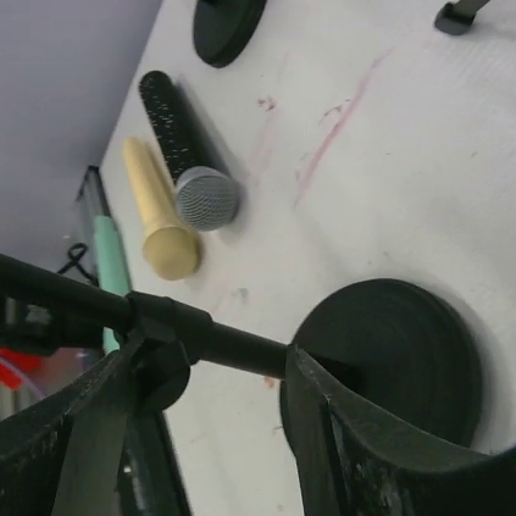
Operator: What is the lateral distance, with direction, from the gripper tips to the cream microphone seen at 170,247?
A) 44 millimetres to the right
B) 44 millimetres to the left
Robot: B) 44 millimetres to the left
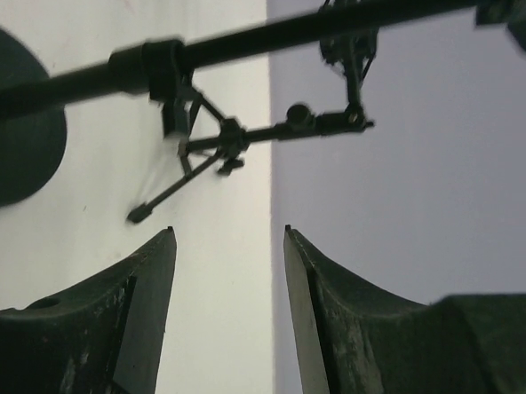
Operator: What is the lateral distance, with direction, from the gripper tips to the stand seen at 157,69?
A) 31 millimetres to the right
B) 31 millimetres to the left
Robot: B) 31 millimetres to the left
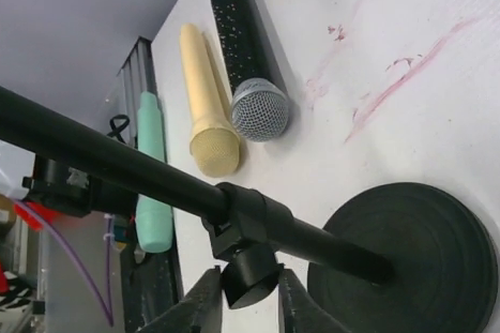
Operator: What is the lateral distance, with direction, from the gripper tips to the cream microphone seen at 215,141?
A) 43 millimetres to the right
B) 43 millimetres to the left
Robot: B) 43 millimetres to the left
